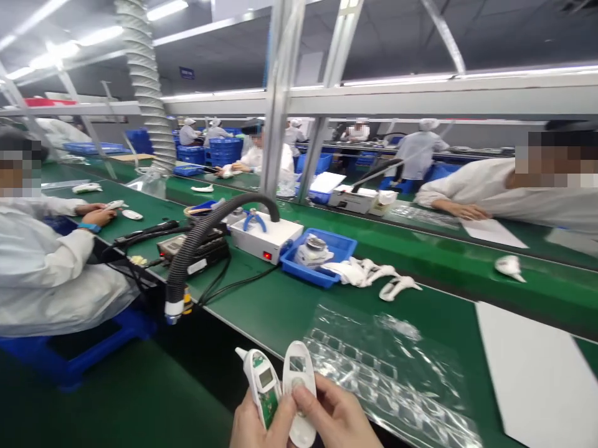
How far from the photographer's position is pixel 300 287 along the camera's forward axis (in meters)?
0.48

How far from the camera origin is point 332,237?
64.9 centimetres

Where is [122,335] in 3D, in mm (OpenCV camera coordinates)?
(-756, 659, 685)

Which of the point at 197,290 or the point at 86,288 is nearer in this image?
the point at 197,290

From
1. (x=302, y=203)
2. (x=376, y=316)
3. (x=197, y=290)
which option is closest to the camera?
(x=197, y=290)

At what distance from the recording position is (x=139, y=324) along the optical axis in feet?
2.44

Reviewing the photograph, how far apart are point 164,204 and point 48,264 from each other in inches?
20.01

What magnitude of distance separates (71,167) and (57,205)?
1375mm

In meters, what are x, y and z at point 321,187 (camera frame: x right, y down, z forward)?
(0.105, -0.257, 1.097)

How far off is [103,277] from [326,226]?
38.79 inches

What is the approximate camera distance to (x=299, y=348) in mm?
281

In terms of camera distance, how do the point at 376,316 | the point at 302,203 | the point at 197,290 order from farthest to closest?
the point at 302,203
the point at 376,316
the point at 197,290

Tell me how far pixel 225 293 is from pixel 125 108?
92.9cm

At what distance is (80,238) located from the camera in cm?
43.9

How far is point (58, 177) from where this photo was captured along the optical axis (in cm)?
112.7

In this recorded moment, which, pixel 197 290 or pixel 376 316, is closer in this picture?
pixel 197 290

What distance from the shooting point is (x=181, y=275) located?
10.57 inches

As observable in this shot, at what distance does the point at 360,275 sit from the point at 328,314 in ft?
0.47

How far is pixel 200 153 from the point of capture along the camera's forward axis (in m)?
4.06

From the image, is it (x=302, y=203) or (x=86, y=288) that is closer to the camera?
(x=86, y=288)

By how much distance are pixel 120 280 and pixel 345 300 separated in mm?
733

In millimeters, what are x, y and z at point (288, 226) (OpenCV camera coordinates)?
(-32, 11, 547)

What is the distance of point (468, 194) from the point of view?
1082 mm
